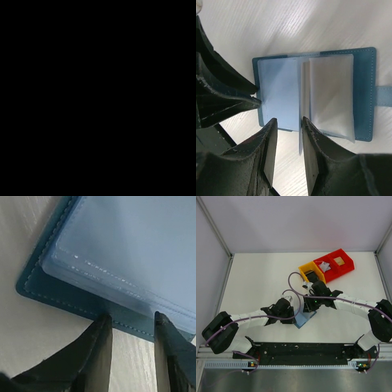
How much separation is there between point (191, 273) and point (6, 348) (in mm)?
92

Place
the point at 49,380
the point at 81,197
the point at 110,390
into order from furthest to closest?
the point at 110,390 > the point at 81,197 > the point at 49,380

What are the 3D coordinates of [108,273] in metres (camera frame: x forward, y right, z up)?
(0.135, 0.005, 0.009)

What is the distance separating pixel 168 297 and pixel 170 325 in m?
0.031

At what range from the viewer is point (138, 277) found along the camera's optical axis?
5.54 inches

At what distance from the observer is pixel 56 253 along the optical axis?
0.406ft

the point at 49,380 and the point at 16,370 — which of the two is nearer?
the point at 49,380

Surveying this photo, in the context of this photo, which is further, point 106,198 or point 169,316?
point 169,316

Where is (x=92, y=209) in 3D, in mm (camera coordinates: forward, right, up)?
(121, -2, 33)

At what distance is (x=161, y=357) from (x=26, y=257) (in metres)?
0.065

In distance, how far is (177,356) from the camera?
91 mm

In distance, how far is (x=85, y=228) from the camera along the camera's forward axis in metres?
0.123

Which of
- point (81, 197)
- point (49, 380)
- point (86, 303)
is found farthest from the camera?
point (86, 303)

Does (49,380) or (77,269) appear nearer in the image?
(49,380)

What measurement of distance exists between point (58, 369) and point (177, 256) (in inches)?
3.30

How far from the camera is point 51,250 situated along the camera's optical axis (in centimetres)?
12.3

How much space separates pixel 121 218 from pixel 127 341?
6.8 cm

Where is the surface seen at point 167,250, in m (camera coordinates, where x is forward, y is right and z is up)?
(0.140, 0.032, 0.020)

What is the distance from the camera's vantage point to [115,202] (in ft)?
0.403

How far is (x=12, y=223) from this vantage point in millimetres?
120

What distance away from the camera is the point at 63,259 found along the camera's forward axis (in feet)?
0.413

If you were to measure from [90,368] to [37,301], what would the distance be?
0.193 feet

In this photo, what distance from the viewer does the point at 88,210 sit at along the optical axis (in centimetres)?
12.1
